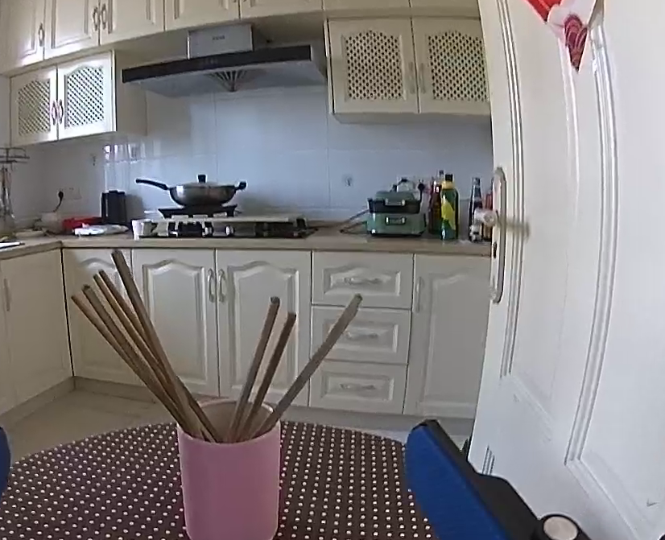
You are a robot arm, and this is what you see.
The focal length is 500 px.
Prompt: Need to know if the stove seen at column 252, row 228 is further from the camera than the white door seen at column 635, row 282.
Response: Yes

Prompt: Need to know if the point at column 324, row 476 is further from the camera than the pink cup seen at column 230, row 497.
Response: Yes

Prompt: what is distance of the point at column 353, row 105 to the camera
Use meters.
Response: 2.094 meters

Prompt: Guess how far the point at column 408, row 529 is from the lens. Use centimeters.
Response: 39.2 centimeters

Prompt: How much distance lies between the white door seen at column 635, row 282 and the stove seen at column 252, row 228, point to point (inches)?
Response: 71.8 inches

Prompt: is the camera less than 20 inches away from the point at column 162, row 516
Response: Yes

